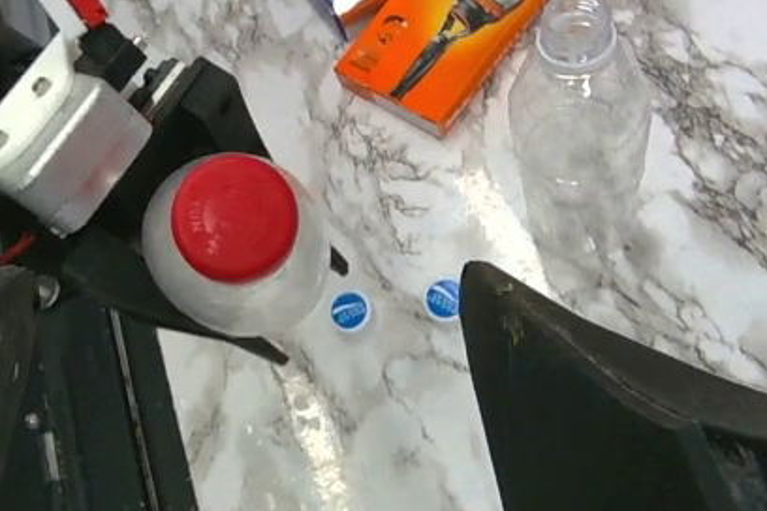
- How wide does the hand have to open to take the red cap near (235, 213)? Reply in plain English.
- The red cap near (235, 213) has a width of 30 mm.
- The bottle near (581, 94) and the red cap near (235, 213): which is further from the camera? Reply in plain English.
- Given the bottle near (581, 94) and the red cap near (235, 213), the farther one from the lens is the bottle.
